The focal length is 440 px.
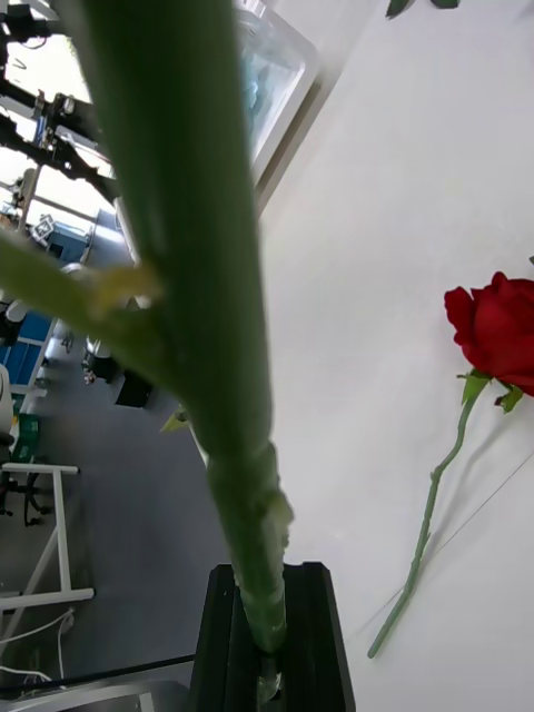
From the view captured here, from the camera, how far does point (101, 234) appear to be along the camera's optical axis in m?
4.276

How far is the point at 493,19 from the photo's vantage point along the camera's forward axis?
0.385 meters

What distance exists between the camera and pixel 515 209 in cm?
33.5

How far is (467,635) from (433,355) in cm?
20.6

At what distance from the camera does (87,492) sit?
3.078m

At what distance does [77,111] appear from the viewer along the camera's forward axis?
3.411 feet

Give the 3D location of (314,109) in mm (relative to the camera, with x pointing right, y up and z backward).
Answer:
(70, 328, -573)

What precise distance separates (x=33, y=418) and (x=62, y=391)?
77.3 cm

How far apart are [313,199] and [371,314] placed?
0.628 feet

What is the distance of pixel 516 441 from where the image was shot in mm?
301

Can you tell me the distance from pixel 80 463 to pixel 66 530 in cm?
48.5

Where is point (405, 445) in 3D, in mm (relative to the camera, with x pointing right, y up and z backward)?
(122, -74, -369)

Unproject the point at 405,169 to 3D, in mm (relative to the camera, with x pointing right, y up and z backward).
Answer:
(142, 186, -430)

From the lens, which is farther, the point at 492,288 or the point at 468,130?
the point at 468,130

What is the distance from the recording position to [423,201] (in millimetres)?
406

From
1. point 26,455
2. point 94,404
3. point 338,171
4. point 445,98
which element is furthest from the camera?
point 26,455

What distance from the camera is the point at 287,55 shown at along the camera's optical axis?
1.868 feet

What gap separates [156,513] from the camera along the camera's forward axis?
2.213 meters

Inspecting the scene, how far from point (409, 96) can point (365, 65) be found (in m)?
0.105

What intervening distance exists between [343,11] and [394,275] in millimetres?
406

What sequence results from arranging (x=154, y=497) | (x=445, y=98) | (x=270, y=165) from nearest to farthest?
1. (x=445, y=98)
2. (x=270, y=165)
3. (x=154, y=497)

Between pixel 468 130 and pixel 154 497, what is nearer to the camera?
pixel 468 130

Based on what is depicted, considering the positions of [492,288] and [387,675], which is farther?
[387,675]
